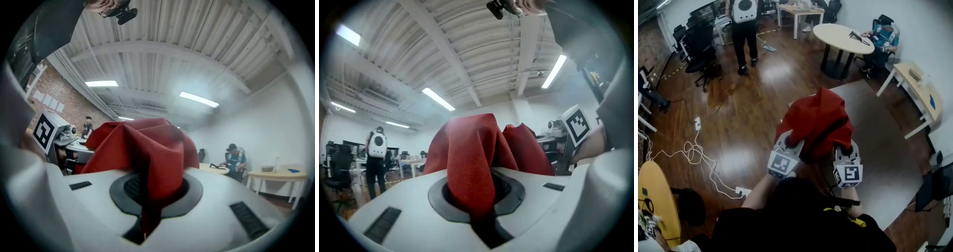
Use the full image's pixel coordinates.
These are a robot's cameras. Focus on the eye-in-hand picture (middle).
<question>Camera distance of pixel <477, 85>? I need it in m. Round it.</question>
<answer>The range from the camera to pixel <477, 85> is 2.3 m.</answer>
<question>Camera distance of pixel <465, 98>? I need it in m. Round it.</question>
<answer>The range from the camera to pixel <465, 98> is 2.8 m.</answer>
<question>Camera distance of pixel <434, 117>? I need it in m. Round it.</question>
<answer>The range from the camera to pixel <434, 117> is 3.8 m.</answer>
<question>Camera distance of pixel <445, 113>? I need it in m. Round it.</question>
<answer>The range from the camera to pixel <445, 113> is 3.5 m.</answer>
<question>Camera distance of pixel <467, 70>? I need it in m. Round it.</question>
<answer>The range from the camera to pixel <467, 70> is 1.7 m.</answer>
